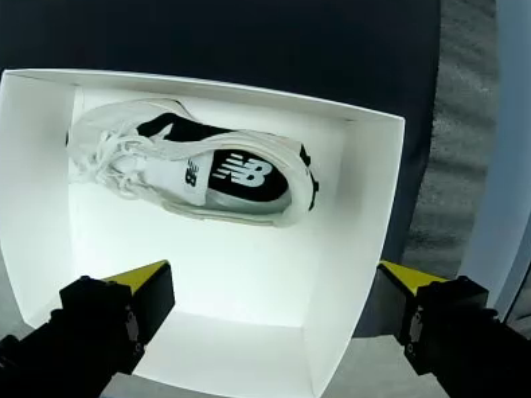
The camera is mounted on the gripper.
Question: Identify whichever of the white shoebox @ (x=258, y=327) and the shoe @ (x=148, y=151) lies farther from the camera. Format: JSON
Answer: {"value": "white shoebox"}

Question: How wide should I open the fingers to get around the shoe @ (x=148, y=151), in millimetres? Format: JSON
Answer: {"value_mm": 87}

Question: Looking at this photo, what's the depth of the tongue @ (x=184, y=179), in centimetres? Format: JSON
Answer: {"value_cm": 24.6}

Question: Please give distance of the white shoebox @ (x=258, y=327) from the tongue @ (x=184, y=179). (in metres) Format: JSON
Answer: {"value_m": 0.249}

